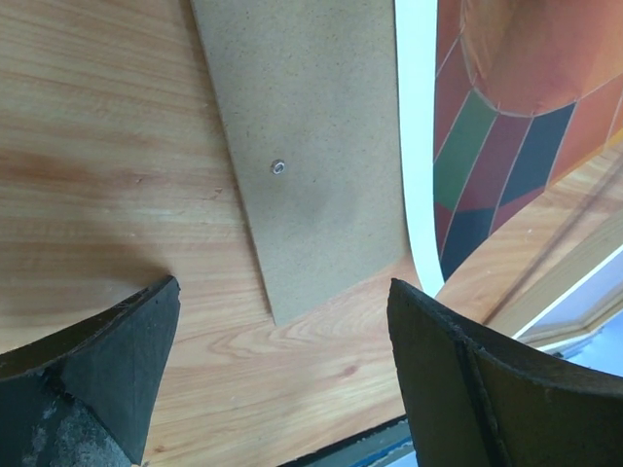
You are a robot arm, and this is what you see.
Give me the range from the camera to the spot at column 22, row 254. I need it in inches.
It's about 4.3 inches away.
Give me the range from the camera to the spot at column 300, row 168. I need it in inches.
It's about 5.8 inches away.
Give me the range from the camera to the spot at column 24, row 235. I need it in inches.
It's about 4.2 inches away.
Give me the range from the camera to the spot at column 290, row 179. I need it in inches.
It's about 5.8 inches away.
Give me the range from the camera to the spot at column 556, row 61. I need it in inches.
It's about 7.4 inches away.
